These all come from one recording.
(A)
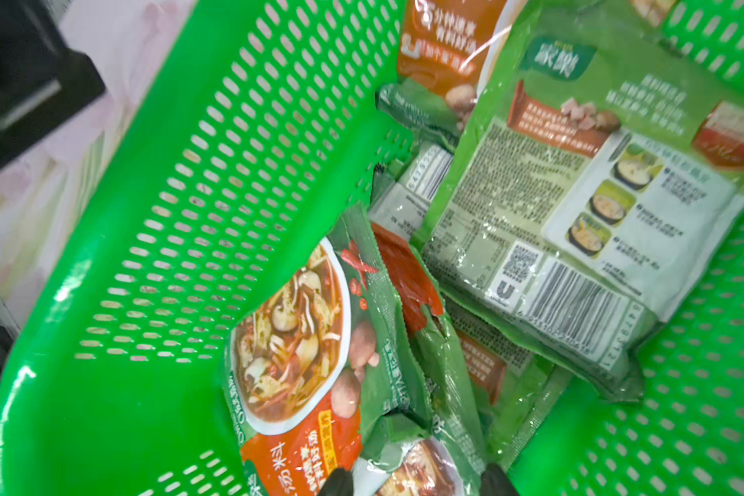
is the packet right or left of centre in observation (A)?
Right
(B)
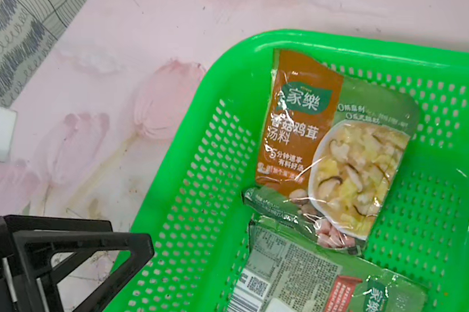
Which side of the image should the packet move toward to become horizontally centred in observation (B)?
Left
